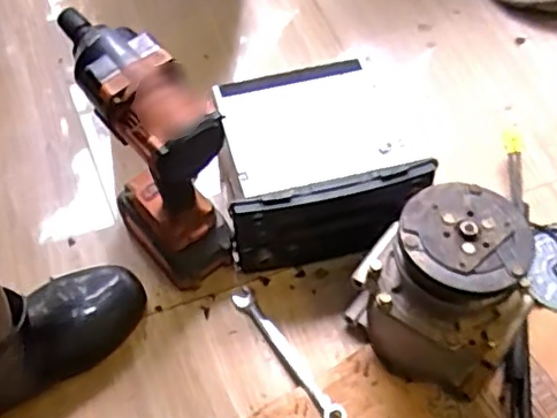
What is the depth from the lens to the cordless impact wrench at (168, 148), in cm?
64.8
